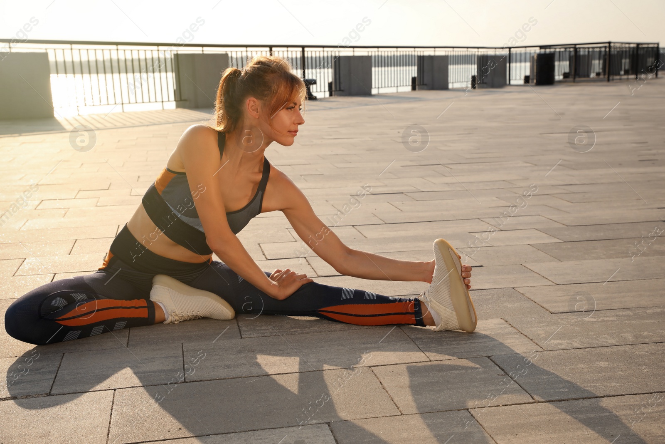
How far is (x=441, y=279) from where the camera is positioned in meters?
2.73

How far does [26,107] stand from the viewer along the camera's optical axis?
12.8m

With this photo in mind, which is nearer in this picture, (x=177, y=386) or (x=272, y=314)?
(x=177, y=386)

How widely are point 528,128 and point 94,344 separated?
950 cm

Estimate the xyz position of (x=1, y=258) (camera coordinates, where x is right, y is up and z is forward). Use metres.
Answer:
(-2.08, -0.23, 3.88)

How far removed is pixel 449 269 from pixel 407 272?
29 centimetres

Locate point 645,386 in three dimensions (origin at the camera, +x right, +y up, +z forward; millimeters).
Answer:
(1145, -602, 2256)

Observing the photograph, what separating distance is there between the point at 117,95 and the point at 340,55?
6.90 meters

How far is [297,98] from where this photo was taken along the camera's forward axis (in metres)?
2.61

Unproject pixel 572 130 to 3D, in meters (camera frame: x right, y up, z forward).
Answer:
(4.02, 1.53, 10.35)

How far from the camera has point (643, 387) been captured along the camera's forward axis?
7.39 feet

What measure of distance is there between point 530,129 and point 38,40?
33.6ft

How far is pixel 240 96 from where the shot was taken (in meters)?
2.63

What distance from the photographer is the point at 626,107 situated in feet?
47.6

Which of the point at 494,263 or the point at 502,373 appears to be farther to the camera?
the point at 494,263

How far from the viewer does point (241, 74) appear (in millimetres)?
2639

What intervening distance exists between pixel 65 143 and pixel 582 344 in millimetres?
8575

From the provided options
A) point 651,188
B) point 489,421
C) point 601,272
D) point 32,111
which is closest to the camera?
point 489,421

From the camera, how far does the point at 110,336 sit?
9.04 feet

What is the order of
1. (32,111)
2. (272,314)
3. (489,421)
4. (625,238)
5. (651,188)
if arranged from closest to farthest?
1. (489,421)
2. (272,314)
3. (625,238)
4. (651,188)
5. (32,111)

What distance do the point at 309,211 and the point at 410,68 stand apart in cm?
2034

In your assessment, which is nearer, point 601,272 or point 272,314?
point 272,314

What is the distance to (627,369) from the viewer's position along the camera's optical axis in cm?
240
